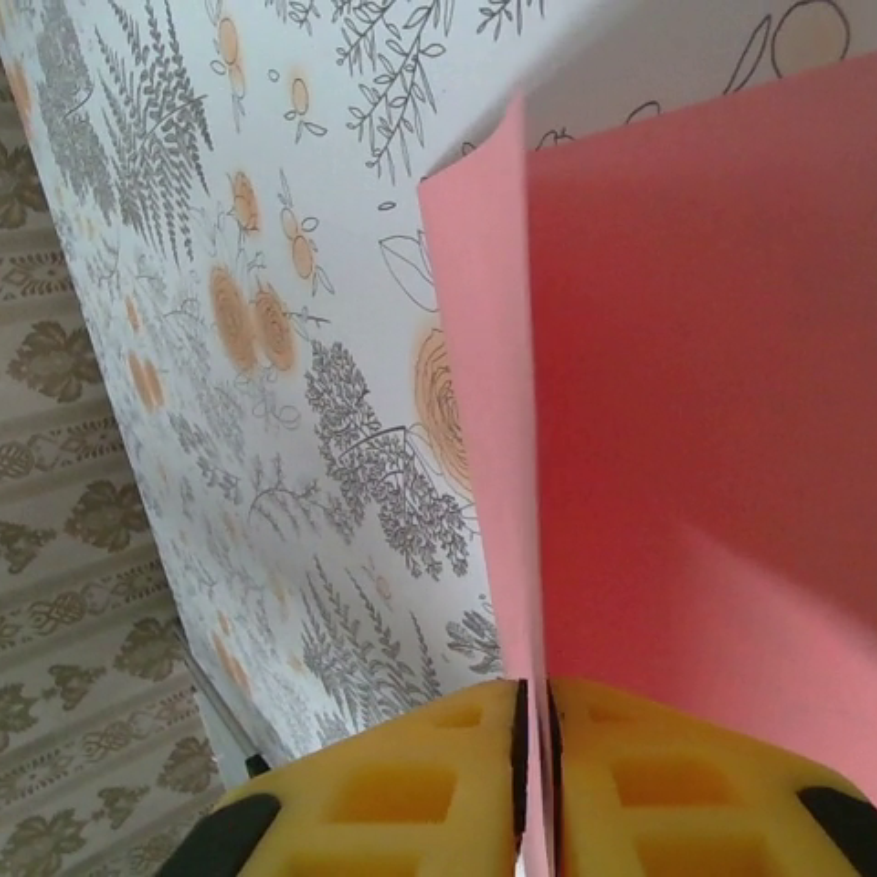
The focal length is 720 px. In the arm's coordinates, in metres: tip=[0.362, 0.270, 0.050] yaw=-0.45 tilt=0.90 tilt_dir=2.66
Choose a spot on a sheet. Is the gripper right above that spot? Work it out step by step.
Sheet: pixel (740, 457)
Spot straight below the gripper: (705, 603)
Offset right in the picture ≈ 0.003 m
Offset up in the picture ≈ 0.026 m
Picture right, in the arm's axes = (cos(yaw), sin(yaw)) = (cos(-0.45), sin(-0.45)) = (0.900, -0.435)
Picture up, in the arm's axes = (-sin(yaw), cos(yaw)) = (0.435, 0.900)
Move = offset right × picture right + offset up × picture up = 0.003 × (0.900, -0.435) + 0.026 × (0.435, 0.900) = (0.014, 0.022) m
New position = tip + move = (0.362, 0.270) + (0.014, 0.022) = (0.376, 0.292) m
Length of the move = √(0.014² + 0.022²) = 0.026 m
Lined up (within 0.02 m)? 0.026 ≥ 0.02, so no
